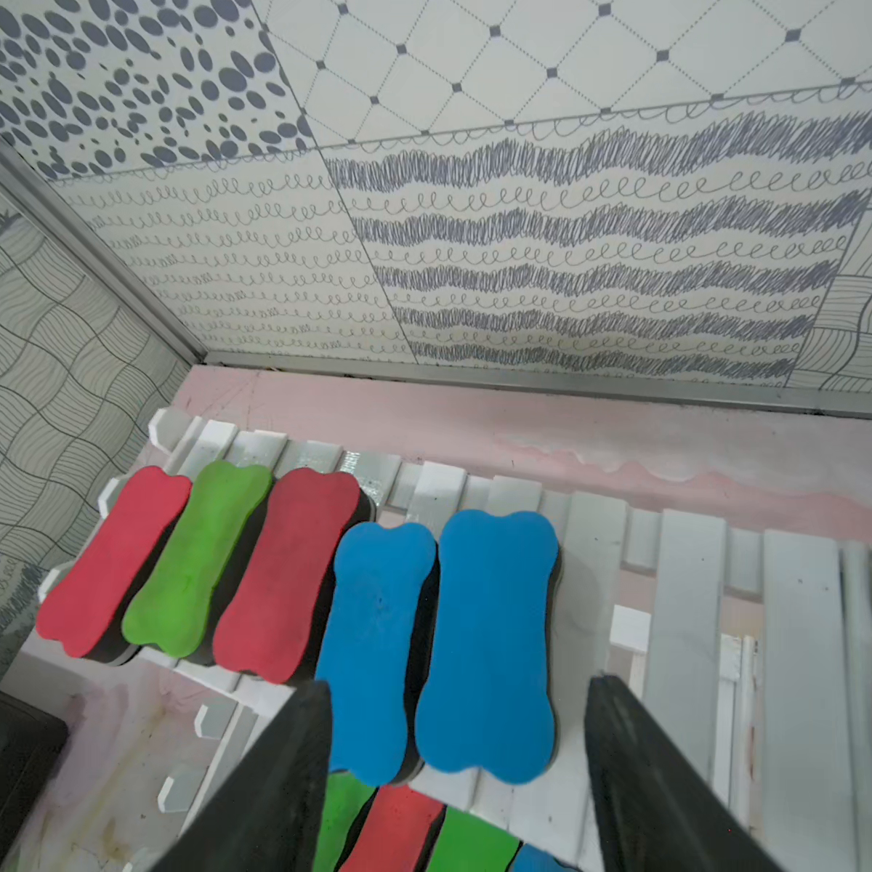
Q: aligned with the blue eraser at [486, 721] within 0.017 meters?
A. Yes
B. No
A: B.
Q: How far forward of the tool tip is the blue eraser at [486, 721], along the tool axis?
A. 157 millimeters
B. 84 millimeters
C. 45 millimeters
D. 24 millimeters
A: D.
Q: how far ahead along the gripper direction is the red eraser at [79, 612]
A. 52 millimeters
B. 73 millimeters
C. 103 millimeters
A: B.
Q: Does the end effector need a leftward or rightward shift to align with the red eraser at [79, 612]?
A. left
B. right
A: A.
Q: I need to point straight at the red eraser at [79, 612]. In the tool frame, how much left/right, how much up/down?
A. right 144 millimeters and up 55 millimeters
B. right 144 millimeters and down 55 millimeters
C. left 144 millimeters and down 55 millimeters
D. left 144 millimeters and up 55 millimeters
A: C.
